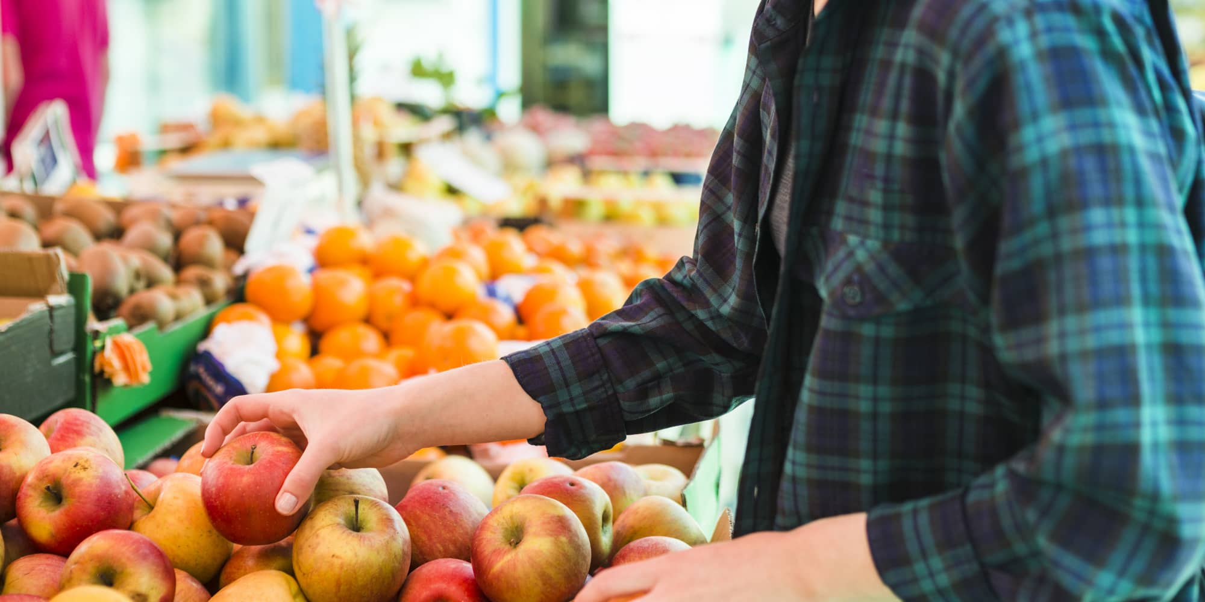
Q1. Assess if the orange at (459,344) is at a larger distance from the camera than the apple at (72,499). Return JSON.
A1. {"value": true}

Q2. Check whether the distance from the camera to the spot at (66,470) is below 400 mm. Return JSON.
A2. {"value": false}

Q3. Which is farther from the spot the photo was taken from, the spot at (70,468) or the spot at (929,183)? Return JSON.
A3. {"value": "spot at (70,468)"}

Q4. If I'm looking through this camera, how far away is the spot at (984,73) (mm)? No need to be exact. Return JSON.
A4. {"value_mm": 734}

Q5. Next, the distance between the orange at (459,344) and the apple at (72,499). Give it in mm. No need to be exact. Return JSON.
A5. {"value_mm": 546}

